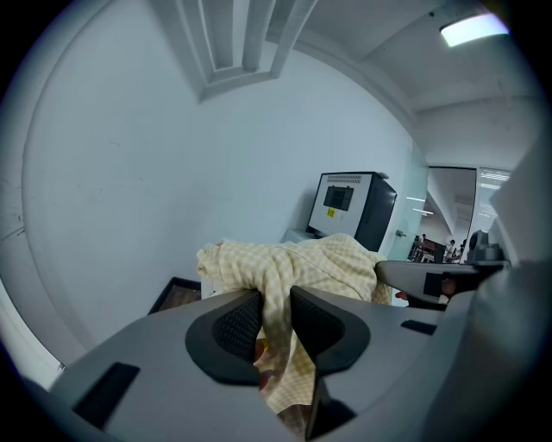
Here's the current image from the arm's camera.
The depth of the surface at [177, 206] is 0.845 metres.
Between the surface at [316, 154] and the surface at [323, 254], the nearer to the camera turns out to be the surface at [323, 254].
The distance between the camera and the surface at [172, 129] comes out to 0.584 metres.
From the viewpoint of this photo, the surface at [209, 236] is 0.957 metres away.
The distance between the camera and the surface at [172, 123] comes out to 0.555 metres.
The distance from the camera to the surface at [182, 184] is 0.822 metres.
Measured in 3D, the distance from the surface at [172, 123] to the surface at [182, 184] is 0.428 metres.
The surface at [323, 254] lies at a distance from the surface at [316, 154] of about 1.098 metres.
